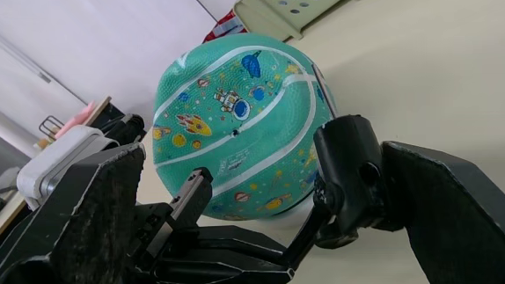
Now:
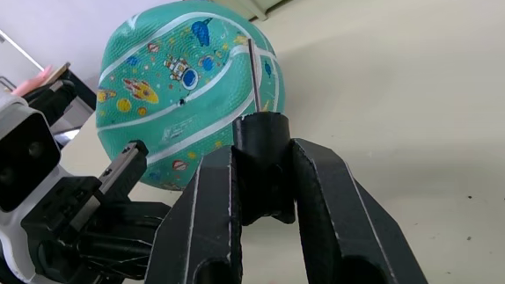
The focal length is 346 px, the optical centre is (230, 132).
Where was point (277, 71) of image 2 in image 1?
[328, 94]
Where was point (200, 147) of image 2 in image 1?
[261, 178]
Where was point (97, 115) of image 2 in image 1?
[154, 152]
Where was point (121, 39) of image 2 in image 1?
[172, 77]
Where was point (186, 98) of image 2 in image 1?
[240, 129]
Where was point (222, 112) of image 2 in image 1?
[280, 142]
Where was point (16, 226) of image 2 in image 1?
hidden
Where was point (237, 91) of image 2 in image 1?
[293, 119]
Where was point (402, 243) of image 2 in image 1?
on the gripper
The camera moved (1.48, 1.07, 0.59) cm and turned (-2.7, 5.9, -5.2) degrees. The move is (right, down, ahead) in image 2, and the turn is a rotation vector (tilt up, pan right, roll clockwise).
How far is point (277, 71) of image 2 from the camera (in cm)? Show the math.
In image 1: (328, 94)
Lens distortion: small
Corrected for the turn = (328, 94) rotated by (2.7, -5.9, 5.2) degrees = (295, 86)
Shift in x = 295 - 277 = 18 px
Pixels from centre = 295 - 230 = 65 px
Depth = (focal length × move right - pixels from centre × move ahead) / shift = (346 × 1.48 - 65 × 0.59) / 18 = (512.08 - 38.35) / 18 = 473.73 / 18 = 26.3 cm
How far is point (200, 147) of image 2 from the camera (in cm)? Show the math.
In image 1: (261, 178)
Lens distortion: small
Corrected for the turn = (261, 178) rotated by (2.7, -5.9, 5.2) degrees = (222, 162)
Shift in x = 222 - 200 = 22 px
Pixels from centre = 222 - 230 = -8 px
Depth = (focal length × move right - pixels from centre × move ahead) / shift = (346 × 1.48 - (-8) × 0.59) / 22 = (512.08 - (-4.72)) / 22 = 516.8 / 22 = 23.5 cm
